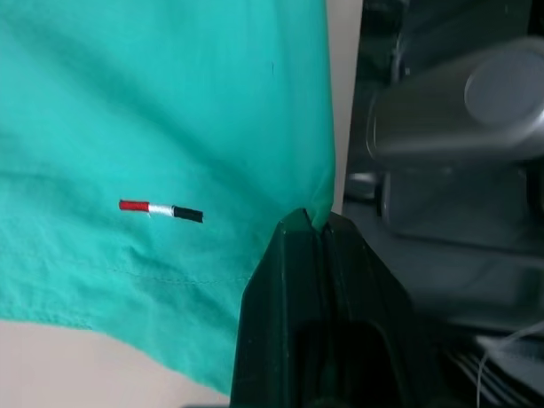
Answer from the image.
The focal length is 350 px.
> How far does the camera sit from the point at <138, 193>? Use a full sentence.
Looking through the camera, the point at <138, 193> is about 11.9 centimeters away.
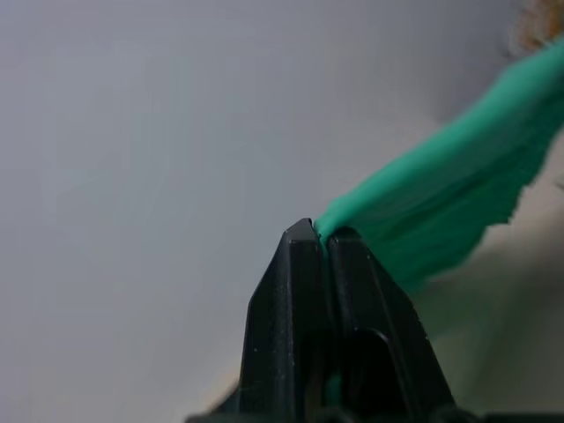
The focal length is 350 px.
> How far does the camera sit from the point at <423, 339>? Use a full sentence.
Looking through the camera, the point at <423, 339> is about 6.3 centimeters away.
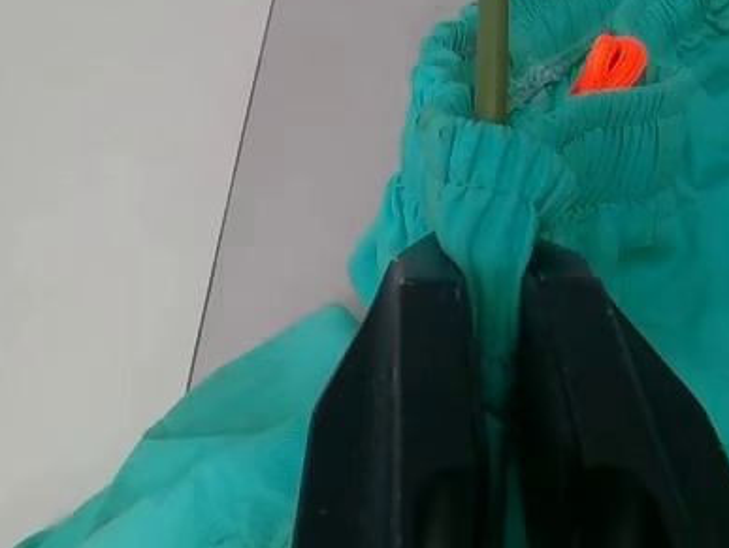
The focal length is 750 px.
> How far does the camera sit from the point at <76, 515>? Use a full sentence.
Looking through the camera, the point at <76, 515> is about 30.2 centimeters away.
